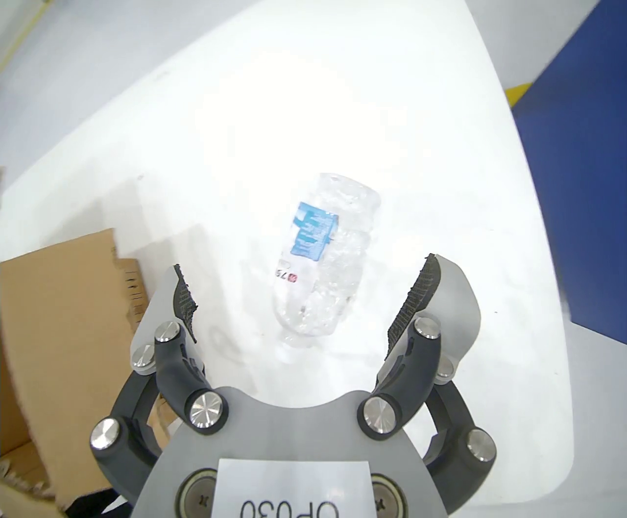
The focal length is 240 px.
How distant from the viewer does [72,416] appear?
0.652 feet

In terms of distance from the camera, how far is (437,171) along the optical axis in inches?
8.49

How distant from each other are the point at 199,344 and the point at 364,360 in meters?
0.215

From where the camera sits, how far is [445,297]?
81 mm

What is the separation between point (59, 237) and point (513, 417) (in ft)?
2.345

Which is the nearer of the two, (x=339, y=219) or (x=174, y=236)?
(x=339, y=219)

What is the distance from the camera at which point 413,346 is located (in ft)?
0.232

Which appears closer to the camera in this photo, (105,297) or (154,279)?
(105,297)

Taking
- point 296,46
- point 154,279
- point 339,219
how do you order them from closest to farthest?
1. point 339,219
2. point 296,46
3. point 154,279

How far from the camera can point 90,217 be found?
39.2 cm

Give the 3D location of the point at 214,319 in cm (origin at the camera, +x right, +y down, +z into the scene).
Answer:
(-11.3, 8.6, 30.6)

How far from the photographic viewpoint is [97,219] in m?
0.385

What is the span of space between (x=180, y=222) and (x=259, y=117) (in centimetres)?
17.3

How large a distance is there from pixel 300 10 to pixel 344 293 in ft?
1.062

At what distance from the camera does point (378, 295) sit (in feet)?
0.772

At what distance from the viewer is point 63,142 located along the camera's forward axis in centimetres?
41.9

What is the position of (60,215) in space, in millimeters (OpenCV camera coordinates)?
(-452, -71, 426)

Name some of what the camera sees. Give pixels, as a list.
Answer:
- clear plastic bottle (325, 260)
